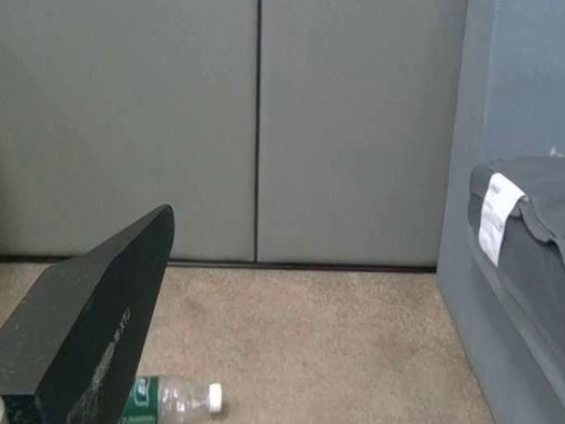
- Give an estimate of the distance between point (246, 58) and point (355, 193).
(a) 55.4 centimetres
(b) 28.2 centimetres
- b
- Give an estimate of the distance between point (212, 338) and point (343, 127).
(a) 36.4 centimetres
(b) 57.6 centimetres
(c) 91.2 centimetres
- a
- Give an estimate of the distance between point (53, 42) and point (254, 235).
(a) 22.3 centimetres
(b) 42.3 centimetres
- b
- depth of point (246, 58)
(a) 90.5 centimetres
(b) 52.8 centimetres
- a
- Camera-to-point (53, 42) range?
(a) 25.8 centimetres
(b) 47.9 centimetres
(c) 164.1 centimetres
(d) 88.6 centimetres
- d
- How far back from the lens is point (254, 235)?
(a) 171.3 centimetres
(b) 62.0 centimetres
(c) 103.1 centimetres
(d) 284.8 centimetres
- c
